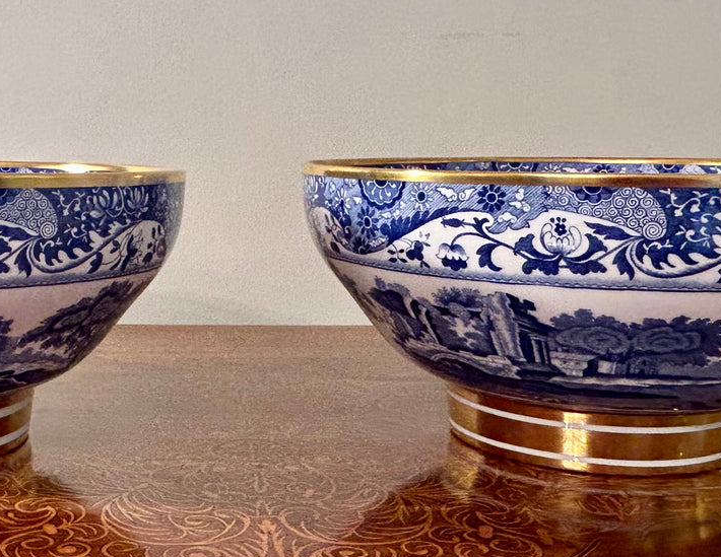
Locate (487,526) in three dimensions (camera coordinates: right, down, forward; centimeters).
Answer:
(6, 12, 56)

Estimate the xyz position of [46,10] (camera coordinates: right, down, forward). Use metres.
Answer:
(-0.43, -0.37, 1.47)

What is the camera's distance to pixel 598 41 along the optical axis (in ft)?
5.24

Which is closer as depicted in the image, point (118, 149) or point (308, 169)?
point (308, 169)

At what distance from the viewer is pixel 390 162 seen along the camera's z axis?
81 cm

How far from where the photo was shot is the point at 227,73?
1527mm

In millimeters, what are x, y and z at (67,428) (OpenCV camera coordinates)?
(-192, 99, 711)

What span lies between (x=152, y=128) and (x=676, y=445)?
1.05 meters

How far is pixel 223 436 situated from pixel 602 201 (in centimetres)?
30

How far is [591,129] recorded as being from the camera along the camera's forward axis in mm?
1620

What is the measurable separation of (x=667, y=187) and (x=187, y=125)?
1093 millimetres

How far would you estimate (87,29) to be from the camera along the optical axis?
149 centimetres

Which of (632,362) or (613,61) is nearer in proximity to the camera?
(632,362)

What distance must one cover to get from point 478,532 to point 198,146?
1085 mm

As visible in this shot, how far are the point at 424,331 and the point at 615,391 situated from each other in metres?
0.10

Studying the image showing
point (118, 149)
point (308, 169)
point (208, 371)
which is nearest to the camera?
point (308, 169)

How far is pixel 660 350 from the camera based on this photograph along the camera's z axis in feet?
1.84

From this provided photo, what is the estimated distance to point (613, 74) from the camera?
161 centimetres

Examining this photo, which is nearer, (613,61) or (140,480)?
(140,480)

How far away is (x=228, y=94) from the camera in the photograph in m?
1.53

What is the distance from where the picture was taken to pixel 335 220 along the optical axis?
2.04 feet

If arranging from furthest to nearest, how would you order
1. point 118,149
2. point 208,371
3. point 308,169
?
point 118,149 → point 208,371 → point 308,169

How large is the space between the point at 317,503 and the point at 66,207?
0.20 metres
